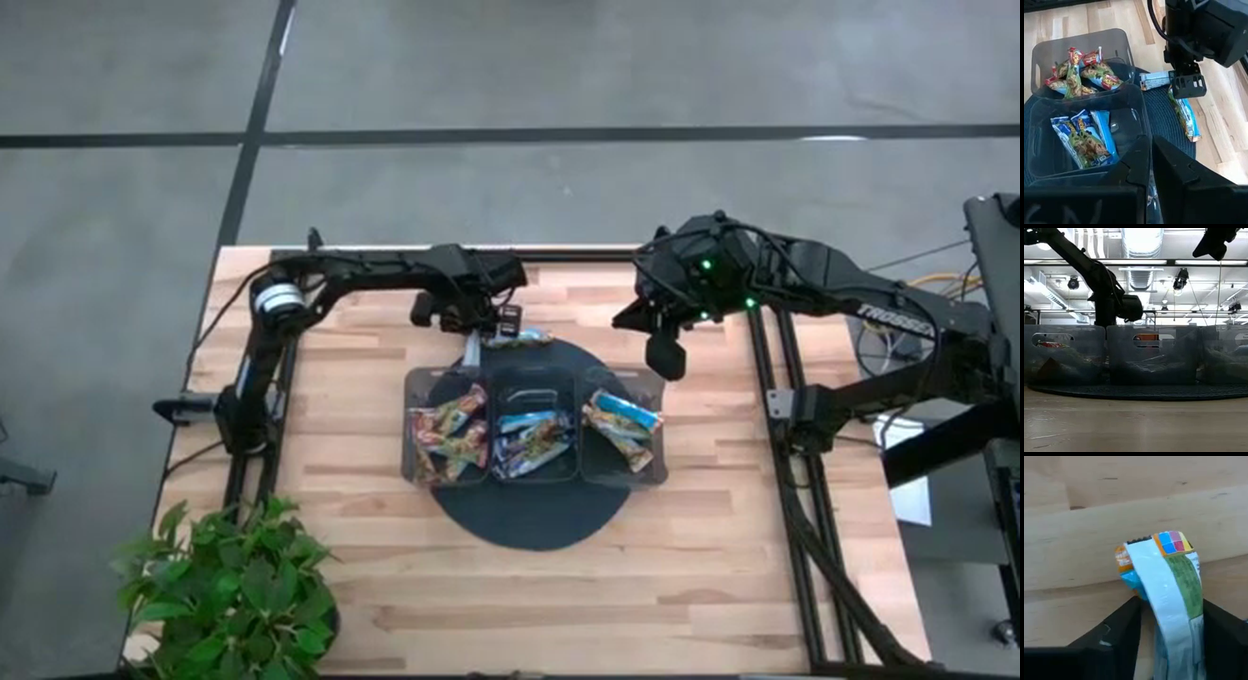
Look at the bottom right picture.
Distance of the bar wrapper at (1169, 590) from the gripper fingertips, in cm?
2.7 centimetres

